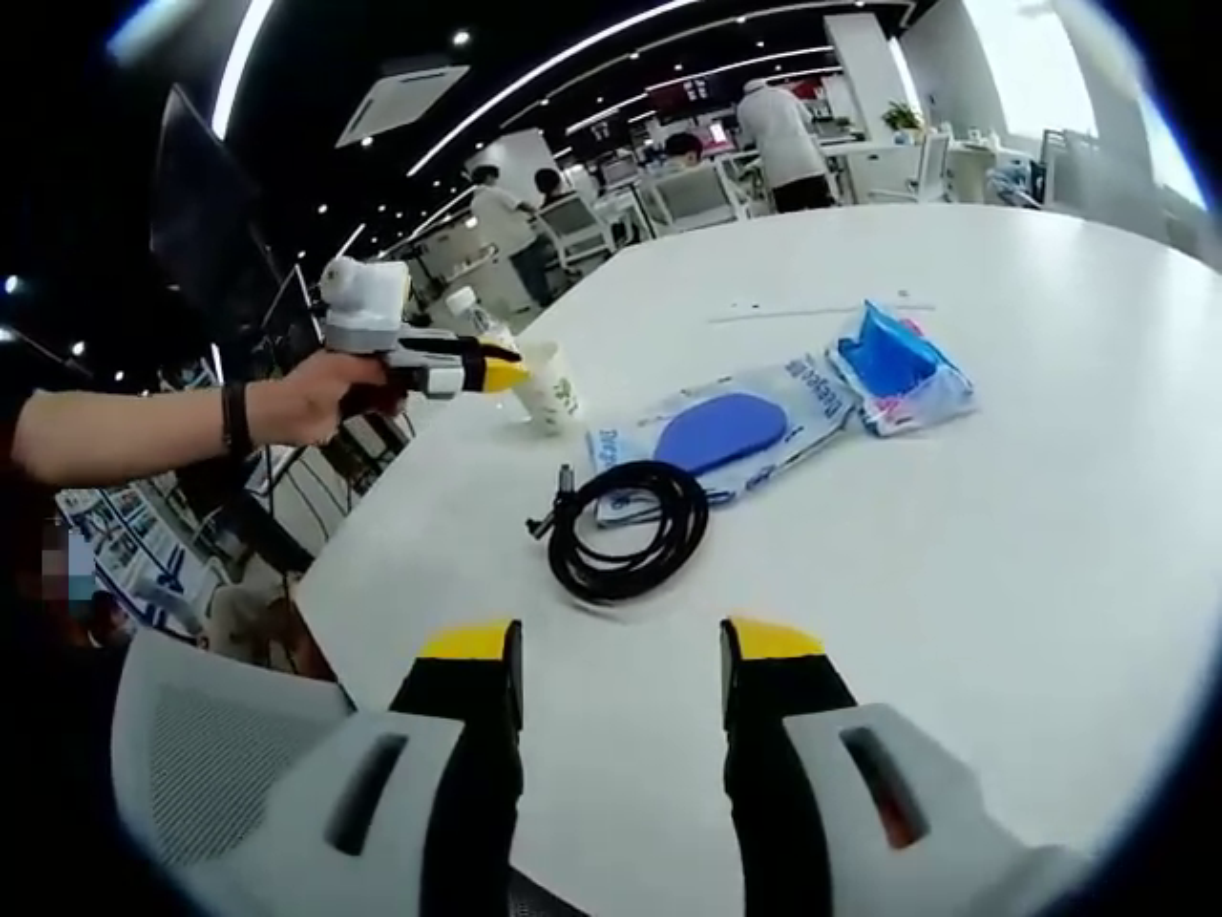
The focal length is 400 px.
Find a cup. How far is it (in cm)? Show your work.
Location: (548, 400)
Endpoints: (518, 396), (571, 378)
Span in the image = sqrt((571 - 518)^2 + (396 - 378)^2) = 56 px
Physical span: about 5.9 cm
Distance = focal length * physical span / span in the image = 400 * 5.9 / 56 = 42.1 cm
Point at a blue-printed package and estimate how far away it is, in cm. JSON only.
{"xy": [905, 383], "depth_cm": 24.9}
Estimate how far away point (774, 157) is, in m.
1.770
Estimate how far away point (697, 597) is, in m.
0.224
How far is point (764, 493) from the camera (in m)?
0.260
